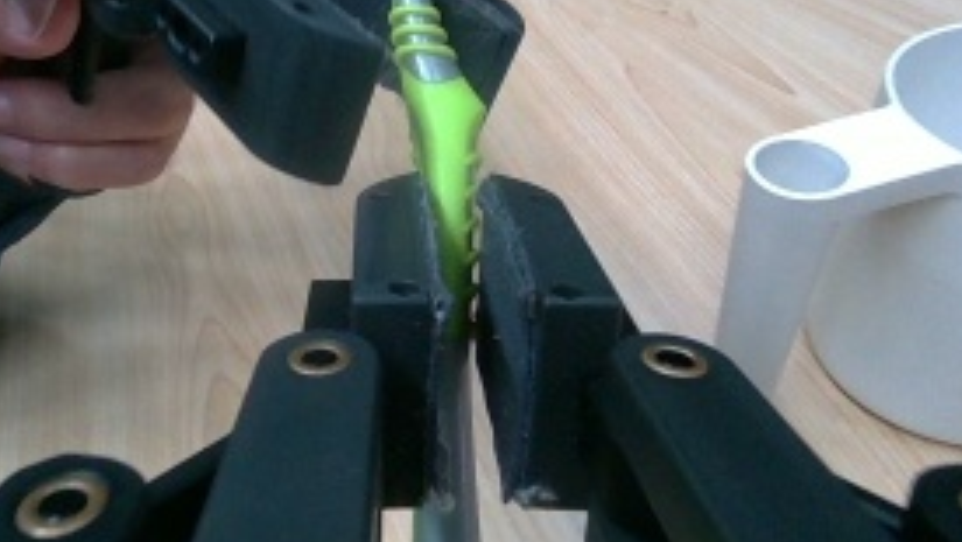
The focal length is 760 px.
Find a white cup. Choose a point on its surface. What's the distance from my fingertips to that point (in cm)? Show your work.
Where the fingertips would meet: pixel (436, 253), depth ≈ 11.2 cm
White cup: pixel (925, 229), depth ≈ 17.9 cm
Ahead = object depth - fingertip depth = 17.9 - 11.2 = 6.7 cm
Right of the fingertips ≈ 12.1 cm
Down from the fingertips ≈ -0.2 cm
Distance = √(ahead² + right² + down²) = √(6.7² + 12.1² + (-0.2)²) = 13.8 cm
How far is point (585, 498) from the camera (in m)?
0.079
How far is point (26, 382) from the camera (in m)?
0.283
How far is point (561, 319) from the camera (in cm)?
7.3
